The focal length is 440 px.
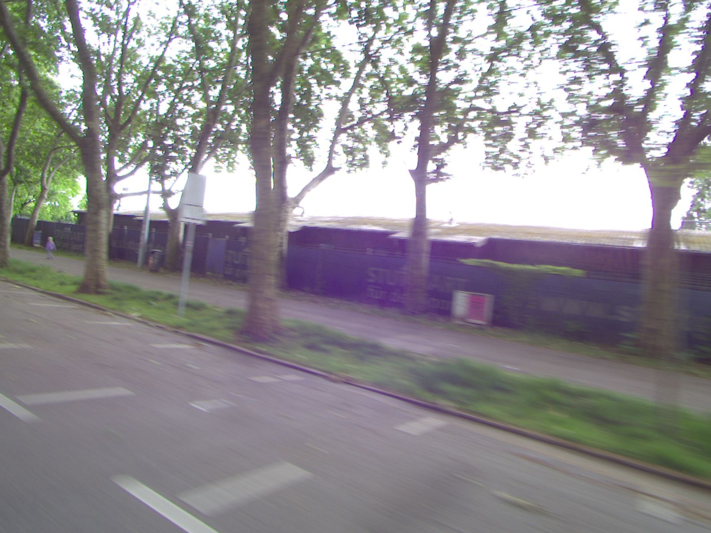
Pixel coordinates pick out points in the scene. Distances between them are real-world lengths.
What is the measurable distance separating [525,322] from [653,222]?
4785mm

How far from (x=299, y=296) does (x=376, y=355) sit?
9621mm

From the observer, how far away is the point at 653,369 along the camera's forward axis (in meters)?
9.81

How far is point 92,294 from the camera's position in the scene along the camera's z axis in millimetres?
13482

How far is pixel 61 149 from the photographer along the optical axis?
3570cm

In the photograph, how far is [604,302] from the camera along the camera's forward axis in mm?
12853

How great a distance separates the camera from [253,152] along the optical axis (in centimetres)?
908

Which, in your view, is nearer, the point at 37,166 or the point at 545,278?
the point at 545,278

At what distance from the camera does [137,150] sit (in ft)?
119

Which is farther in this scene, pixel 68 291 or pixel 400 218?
pixel 400 218

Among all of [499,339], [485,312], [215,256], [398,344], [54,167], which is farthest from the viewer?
[54,167]

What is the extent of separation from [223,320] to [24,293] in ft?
19.8

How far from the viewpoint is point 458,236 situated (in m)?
20.3

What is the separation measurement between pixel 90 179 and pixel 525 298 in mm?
13845

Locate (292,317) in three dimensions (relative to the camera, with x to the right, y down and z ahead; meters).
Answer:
(-1.52, 1.20, 10.76)

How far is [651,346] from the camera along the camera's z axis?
10.8 metres

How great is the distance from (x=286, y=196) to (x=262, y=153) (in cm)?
1036

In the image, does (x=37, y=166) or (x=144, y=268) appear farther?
(x=37, y=166)

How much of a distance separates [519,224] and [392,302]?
10361mm

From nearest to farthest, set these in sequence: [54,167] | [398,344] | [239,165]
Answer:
1. [398,344]
2. [239,165]
3. [54,167]

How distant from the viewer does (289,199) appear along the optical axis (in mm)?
19490

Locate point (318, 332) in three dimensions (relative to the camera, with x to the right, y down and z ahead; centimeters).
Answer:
(-82, 143, 986)

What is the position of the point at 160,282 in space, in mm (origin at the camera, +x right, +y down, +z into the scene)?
(-7876, 639, 18348)
